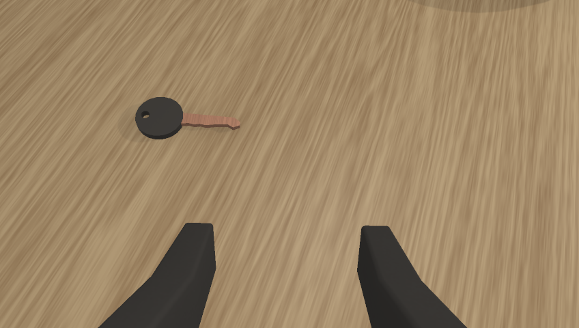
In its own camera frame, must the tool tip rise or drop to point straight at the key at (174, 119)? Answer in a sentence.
Shift up, then it points at the key at (174, 119).
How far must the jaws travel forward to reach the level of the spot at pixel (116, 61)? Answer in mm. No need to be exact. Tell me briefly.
About 106 millimetres, forward only.
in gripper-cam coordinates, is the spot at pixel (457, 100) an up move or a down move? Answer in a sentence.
Move the hand up.
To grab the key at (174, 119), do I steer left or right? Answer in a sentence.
That's left.
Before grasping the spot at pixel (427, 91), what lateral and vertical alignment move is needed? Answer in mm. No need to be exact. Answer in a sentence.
Move the gripper 75 millimetres to the right and 24 millimetres up.
